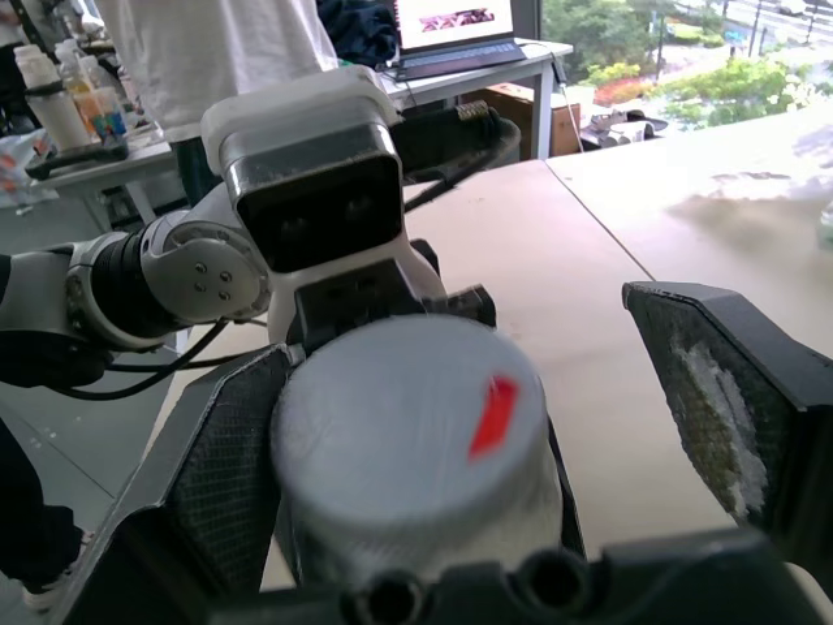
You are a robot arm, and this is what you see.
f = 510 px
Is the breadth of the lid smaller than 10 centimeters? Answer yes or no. Yes.
